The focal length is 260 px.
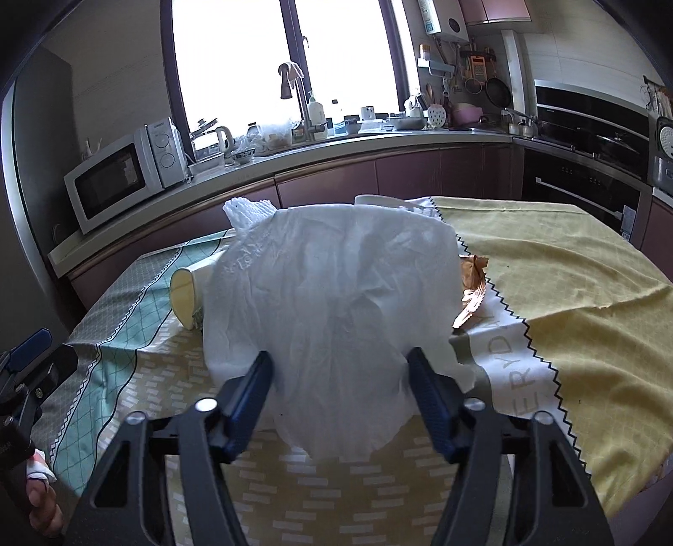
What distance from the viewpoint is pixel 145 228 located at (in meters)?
0.563

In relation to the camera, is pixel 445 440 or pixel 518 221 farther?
pixel 518 221

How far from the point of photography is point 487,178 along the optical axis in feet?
3.775

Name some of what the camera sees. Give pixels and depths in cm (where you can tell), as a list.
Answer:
- white plastic bag (337, 303): 10.9 cm
- tablecloth (568, 269)
- brown shiny wrapper (471, 290): 20.5 cm

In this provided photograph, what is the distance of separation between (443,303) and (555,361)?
0.118 meters

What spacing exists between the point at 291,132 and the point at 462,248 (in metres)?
1.130

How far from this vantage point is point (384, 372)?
107mm

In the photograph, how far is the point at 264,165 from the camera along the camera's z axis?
65.6 centimetres

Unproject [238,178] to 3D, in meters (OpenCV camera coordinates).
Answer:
(-0.280, -0.318, 0.638)

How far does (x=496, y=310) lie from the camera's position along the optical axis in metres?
0.194

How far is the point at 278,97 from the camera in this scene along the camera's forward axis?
1108 mm

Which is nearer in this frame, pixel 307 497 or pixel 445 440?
pixel 445 440

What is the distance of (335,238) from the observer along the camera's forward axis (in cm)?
11.9

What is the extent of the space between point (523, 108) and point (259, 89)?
1.833 metres

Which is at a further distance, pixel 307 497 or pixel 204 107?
pixel 204 107

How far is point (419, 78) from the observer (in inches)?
48.81

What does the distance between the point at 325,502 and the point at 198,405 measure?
90 millimetres

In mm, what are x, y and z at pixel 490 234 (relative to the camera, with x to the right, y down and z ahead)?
(204, -77, 298)
